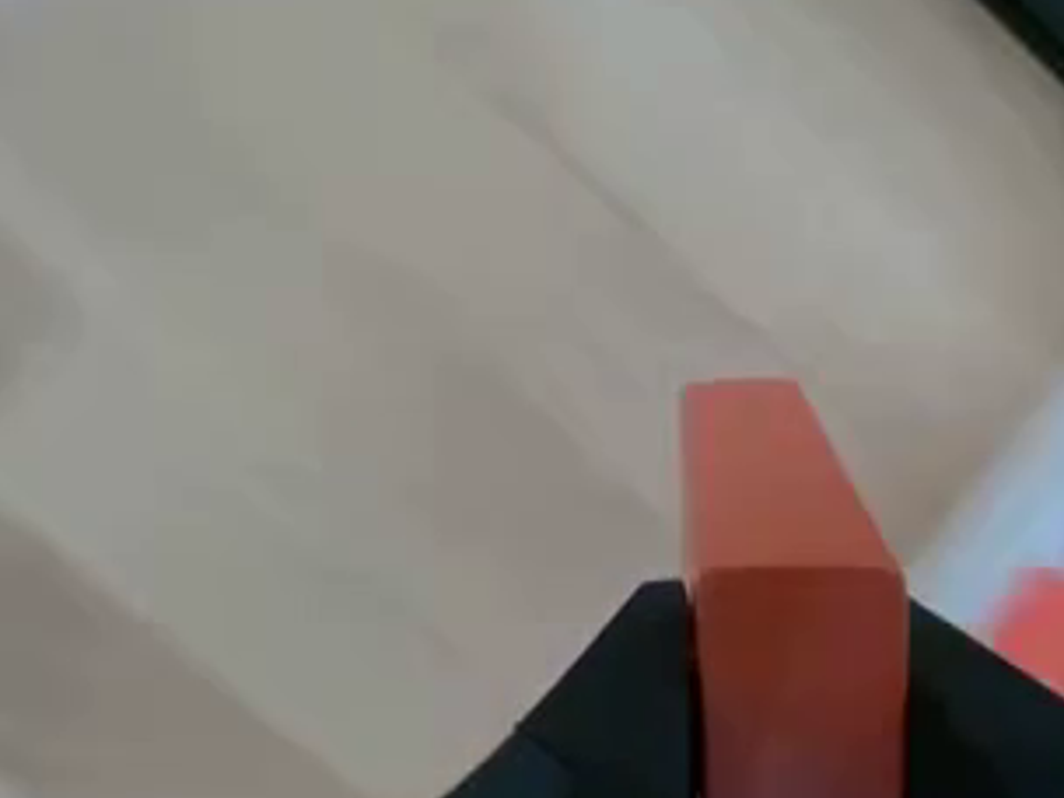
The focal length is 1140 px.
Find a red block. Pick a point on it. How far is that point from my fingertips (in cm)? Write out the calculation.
Where the fingertips would meet: pixel (758, 659), depth ≈ 10.9 cm
Red block: pixel (792, 572), depth ≈ 8.6 cm
Forward = object depth - fingertip depth = 8.6 - 10.9 = -2.3 cm
Right of the fingertips ≈ 0.0 cm
Down from the fingertips ≈ -1.0 cm
Distance = √(forward² + right² + down²) = √((-2.3)² + 0.0² + (-1.0)²) = 2.5 cm
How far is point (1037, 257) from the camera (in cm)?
29.7
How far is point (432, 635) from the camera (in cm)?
27.4
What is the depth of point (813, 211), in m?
0.29
